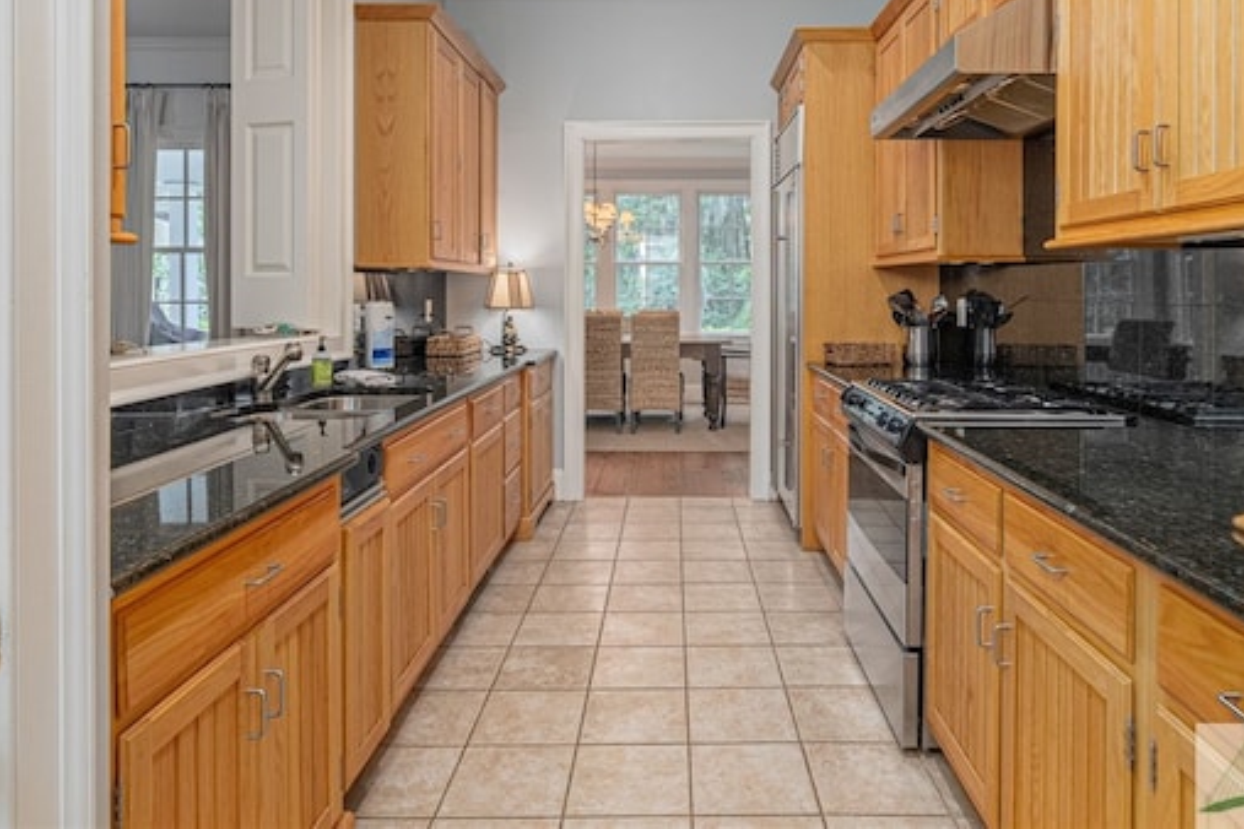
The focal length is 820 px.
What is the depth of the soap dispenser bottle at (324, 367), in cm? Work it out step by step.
Opposite edges: (322, 337), (322, 390)
Actual span: about 17.9 cm
Span in the image = 390 - 337 = 53 px
Distance from the camera = focal length * actual span / span in the image = 820 * 17.9 / 53 = 276.9 cm
